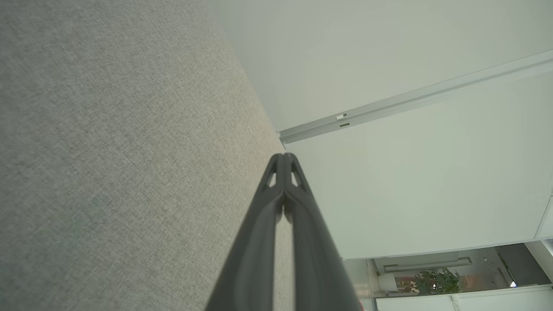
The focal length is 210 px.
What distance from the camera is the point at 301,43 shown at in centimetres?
59.8

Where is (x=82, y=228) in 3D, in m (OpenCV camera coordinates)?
(-0.113, 0.047, 0.116)

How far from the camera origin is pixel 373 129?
728mm

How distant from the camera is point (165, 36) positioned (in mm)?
223

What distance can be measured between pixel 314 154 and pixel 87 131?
29.08 inches

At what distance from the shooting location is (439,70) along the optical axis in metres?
0.578

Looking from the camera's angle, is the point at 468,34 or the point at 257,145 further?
the point at 468,34

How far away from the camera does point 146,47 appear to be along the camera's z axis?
194mm

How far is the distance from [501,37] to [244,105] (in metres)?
0.683

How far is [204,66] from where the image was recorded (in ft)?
0.910

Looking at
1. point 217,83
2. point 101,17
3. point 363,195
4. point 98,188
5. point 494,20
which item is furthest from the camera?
point 363,195

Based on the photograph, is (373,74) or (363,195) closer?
(373,74)

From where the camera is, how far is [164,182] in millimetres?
172

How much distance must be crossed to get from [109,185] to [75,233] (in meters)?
0.033

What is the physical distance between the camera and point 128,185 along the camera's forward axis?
5.72 inches

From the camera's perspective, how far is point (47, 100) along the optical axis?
0.116 m

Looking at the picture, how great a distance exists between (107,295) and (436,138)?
0.894m

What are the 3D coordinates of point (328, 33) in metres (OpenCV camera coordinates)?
(0.143, -0.316, 0.573)

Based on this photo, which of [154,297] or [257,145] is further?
[257,145]

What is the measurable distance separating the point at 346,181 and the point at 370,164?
0.123 metres

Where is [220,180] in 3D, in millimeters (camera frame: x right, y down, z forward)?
(-63, 37, 237)

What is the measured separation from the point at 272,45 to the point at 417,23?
15.05 inches

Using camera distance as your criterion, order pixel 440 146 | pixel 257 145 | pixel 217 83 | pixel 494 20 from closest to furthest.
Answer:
pixel 217 83
pixel 257 145
pixel 494 20
pixel 440 146
